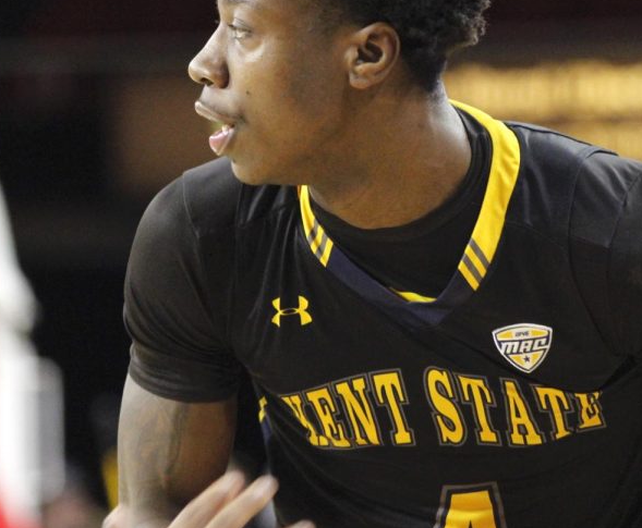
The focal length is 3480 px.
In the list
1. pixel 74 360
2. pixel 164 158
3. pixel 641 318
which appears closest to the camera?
pixel 641 318

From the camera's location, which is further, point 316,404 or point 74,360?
point 74,360

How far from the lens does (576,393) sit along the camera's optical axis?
17.4ft

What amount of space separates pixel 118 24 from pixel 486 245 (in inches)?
669

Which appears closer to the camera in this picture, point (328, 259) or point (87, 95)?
point (328, 259)

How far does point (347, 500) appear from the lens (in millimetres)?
5585

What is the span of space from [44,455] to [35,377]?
13.0 inches

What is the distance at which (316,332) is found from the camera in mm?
5307

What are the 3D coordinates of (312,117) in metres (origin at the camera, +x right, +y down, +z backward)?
(-0.01, -0.21, -5.03)

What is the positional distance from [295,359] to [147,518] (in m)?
0.38

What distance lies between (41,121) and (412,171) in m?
13.9

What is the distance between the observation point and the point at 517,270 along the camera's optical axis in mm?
5156

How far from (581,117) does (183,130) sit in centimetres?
205

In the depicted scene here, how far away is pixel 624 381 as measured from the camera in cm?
538

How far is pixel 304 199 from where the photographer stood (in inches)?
212

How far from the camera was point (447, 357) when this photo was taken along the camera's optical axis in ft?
17.2

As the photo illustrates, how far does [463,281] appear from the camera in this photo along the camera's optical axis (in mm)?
5189

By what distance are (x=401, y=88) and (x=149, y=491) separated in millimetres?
823

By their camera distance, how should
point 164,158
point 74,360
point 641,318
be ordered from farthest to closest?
1. point 74,360
2. point 164,158
3. point 641,318

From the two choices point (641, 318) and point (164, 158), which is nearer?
point (641, 318)

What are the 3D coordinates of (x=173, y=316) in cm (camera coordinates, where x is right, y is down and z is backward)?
(-23, 8, -540)

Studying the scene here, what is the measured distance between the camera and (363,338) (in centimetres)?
527

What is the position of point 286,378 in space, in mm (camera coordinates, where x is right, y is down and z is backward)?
(-54, 177, -5402)
